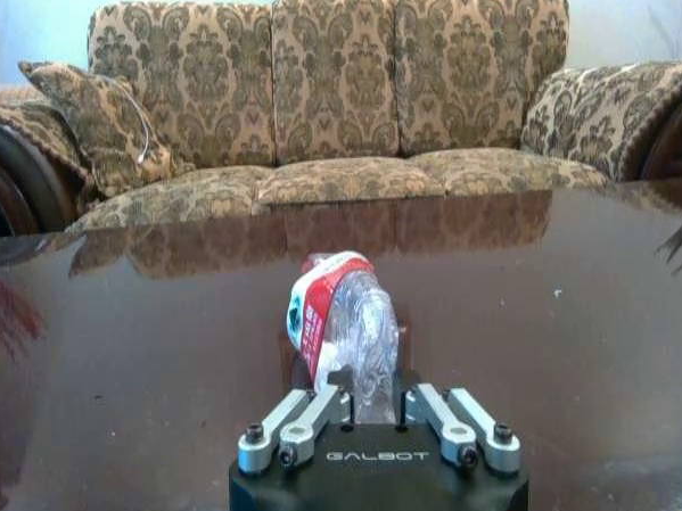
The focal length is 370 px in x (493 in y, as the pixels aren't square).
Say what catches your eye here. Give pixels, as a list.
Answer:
- clear plastic bottle (345, 324)

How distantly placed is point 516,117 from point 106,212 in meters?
1.578

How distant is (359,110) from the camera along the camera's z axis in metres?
1.595

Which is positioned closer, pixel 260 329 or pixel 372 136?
pixel 260 329

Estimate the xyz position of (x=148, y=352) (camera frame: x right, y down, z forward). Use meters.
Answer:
(-0.164, 0.062, 0.317)

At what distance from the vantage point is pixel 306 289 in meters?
0.248

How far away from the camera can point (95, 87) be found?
1.223m

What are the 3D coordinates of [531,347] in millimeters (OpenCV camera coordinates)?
(149, 54, 285)

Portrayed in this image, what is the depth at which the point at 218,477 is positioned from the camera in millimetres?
204

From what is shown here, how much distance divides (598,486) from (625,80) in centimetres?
135.4

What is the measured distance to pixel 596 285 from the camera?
0.366 m

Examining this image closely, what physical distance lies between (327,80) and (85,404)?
1.472 metres

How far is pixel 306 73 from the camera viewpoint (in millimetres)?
1581

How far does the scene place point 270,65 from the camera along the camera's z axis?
1.589 m

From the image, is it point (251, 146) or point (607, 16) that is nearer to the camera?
point (251, 146)

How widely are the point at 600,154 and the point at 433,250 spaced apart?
100.6 cm

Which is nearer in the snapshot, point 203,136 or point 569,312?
point 569,312

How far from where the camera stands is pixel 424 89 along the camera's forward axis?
158.4 centimetres
